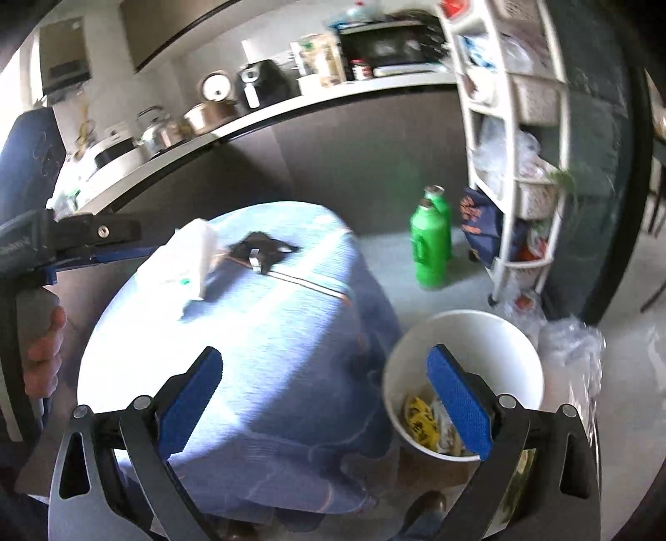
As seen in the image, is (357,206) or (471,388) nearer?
(471,388)

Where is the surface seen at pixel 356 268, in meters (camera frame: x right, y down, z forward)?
(0.034, -0.014, 0.291)

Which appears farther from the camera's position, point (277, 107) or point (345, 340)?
point (277, 107)

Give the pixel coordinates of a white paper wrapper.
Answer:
(187, 262)

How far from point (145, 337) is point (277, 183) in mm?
1038

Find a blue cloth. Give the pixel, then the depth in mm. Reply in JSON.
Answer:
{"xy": [267, 354], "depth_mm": 225}

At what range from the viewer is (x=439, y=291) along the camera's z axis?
37.07 inches

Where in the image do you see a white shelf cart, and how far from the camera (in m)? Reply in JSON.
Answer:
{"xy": [510, 139], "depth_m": 0.429}

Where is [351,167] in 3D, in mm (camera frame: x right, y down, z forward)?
(115, -502, 1065)

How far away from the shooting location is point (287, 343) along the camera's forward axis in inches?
9.01

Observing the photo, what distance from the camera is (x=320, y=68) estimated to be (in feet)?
2.889

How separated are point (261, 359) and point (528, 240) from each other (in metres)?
0.894

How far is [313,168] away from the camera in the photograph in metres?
1.097

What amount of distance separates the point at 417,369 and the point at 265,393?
0.245 m

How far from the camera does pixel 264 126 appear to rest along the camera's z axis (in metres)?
0.999

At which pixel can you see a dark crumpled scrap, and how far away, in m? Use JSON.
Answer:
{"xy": [262, 248], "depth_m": 0.341}

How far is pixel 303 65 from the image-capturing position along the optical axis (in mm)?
969

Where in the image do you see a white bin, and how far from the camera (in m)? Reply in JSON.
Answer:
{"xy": [470, 346], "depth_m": 0.322}

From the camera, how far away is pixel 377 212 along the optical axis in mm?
1190

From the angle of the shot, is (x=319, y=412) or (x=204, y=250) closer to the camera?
(x=319, y=412)

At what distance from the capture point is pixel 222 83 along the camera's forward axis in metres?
1.093

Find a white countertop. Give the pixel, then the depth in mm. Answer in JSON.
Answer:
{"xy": [291, 108], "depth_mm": 915}

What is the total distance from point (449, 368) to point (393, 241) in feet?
3.963
